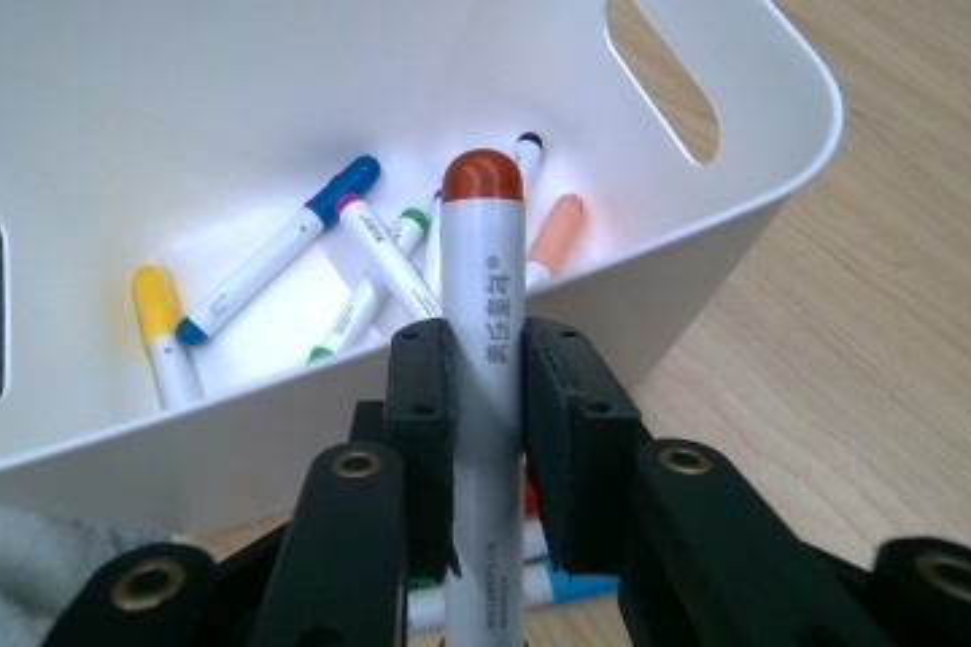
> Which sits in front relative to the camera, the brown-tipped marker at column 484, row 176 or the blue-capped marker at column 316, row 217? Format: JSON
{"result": "brown-tipped marker"}
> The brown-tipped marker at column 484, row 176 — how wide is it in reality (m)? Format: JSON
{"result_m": 0.013}
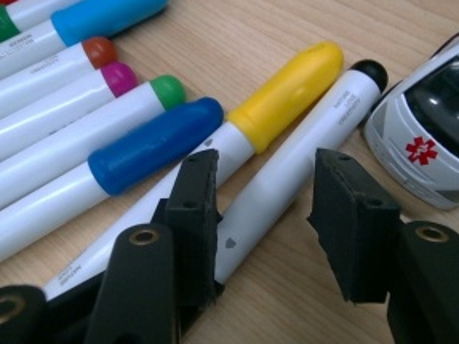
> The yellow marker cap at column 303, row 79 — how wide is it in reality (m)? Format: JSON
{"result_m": 0.015}
